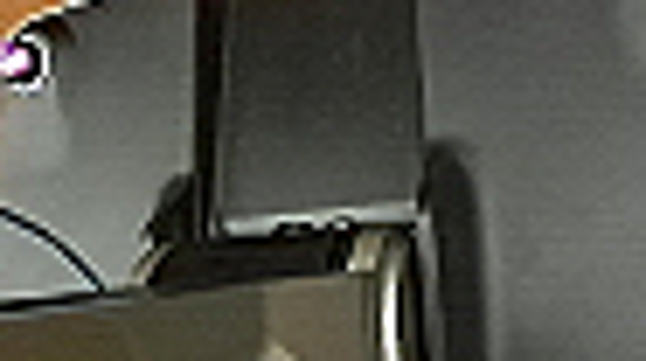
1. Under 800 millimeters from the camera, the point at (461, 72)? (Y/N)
Y
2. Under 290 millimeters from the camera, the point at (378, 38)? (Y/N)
N
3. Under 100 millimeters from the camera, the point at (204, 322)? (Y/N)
N
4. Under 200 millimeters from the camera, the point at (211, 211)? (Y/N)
N
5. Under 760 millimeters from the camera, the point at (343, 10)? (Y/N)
Y
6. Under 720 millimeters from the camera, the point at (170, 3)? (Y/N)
Y
